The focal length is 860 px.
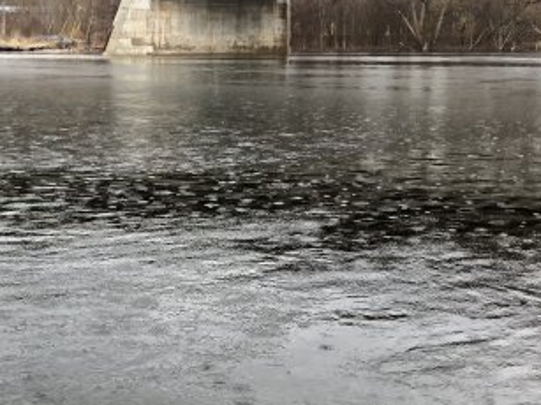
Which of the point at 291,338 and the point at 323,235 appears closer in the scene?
the point at 291,338

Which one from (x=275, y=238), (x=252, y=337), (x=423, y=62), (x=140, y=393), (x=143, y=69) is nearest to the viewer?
(x=140, y=393)

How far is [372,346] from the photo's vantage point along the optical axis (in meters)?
4.41

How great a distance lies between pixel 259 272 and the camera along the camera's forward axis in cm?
574

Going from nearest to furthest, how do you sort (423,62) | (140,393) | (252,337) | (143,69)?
1. (140,393)
2. (252,337)
3. (143,69)
4. (423,62)

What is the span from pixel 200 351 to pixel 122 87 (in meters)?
22.4

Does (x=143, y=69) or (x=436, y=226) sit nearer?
(x=436, y=226)

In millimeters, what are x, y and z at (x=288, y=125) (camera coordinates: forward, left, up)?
(15250, -294, 1341)

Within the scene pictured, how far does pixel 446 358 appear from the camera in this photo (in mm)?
4289

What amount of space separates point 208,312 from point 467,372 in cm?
139

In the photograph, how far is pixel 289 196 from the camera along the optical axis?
338 inches

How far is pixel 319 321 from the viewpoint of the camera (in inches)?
187

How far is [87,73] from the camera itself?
36709mm

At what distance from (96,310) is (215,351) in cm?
86

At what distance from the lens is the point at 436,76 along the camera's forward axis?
35.4 metres

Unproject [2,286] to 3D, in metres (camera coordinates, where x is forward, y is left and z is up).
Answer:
(5.11, 1.63, -0.52)

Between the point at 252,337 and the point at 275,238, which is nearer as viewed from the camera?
the point at 252,337

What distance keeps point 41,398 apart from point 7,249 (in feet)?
8.98

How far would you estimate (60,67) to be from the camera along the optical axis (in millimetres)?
43638

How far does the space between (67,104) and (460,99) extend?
9.73 meters

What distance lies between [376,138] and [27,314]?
9543mm

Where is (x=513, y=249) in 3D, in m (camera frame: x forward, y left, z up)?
(6.72, -1.75, -0.33)

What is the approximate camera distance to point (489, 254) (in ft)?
21.3
